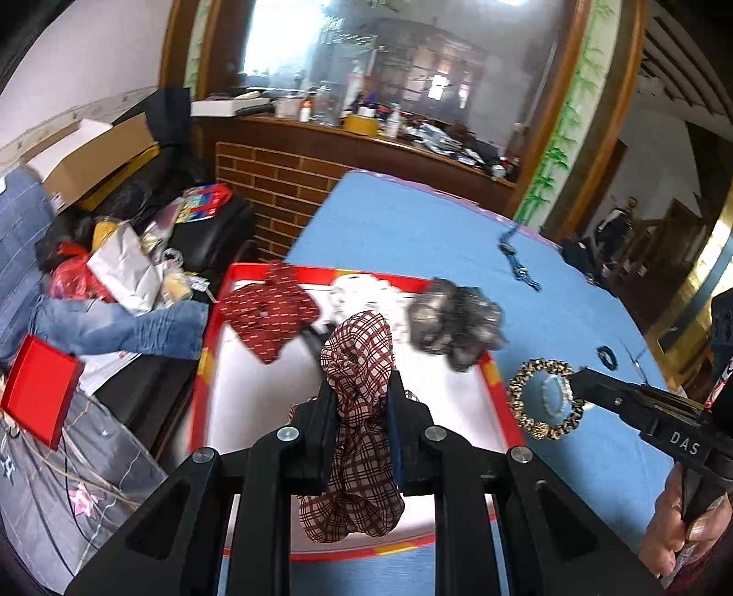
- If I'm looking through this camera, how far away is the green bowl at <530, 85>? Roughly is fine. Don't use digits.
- Not found.
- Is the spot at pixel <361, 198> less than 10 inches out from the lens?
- Nope.
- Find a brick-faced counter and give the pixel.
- <275, 184>
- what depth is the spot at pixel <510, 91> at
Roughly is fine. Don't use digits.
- Twenty-seven inches.
